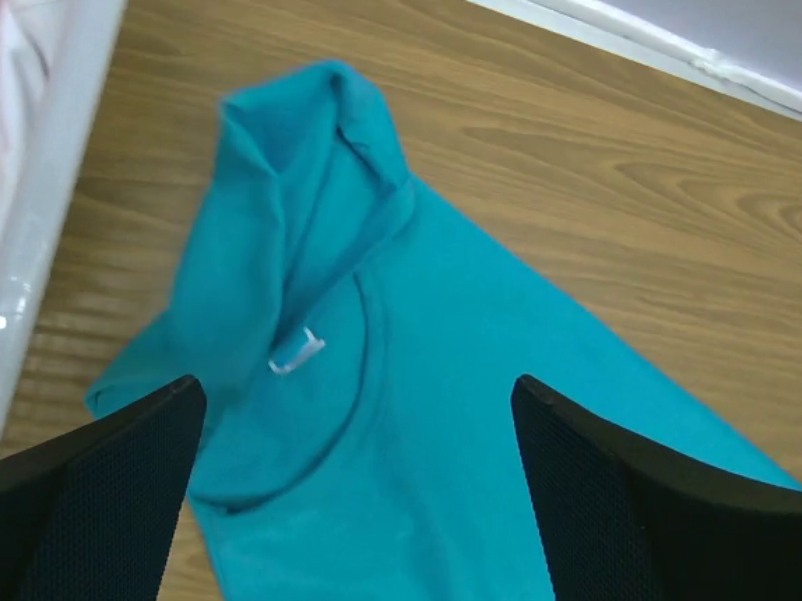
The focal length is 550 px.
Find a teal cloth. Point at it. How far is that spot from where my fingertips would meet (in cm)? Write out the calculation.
Where the fingertips would meet: pixel (354, 387), depth ≈ 14.9 cm
Teal cloth: pixel (356, 492), depth ≈ 27.8 cm
Ahead = object depth − fingertip depth = 27.8 − 14.9 = 12.9 cm
Right of the fingertips ≈ -0.4 cm
Down from the fingertips ≈ 7.0 cm
Total distance = √(ahead² + right² + down²) = √(12.9² + (-0.4)² + 7.0²) = 14.7 cm
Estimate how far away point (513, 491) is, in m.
0.300
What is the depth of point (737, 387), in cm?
34.1
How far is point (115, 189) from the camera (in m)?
0.250
